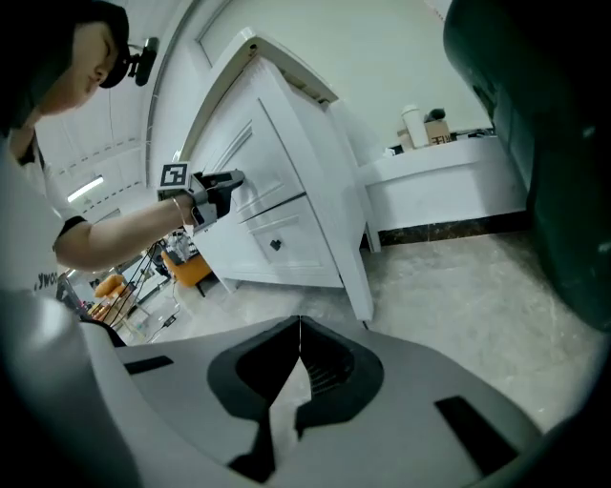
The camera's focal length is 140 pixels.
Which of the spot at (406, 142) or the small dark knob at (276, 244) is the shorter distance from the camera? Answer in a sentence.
I'd say the small dark knob at (276, 244).
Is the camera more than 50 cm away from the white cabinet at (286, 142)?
nope
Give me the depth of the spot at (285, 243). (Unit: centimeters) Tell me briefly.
Approximately 39.5 cm.
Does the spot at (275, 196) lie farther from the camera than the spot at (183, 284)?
nope
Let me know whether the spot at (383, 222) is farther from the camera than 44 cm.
yep
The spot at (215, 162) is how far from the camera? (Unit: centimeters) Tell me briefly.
Approximately 35.1 cm.
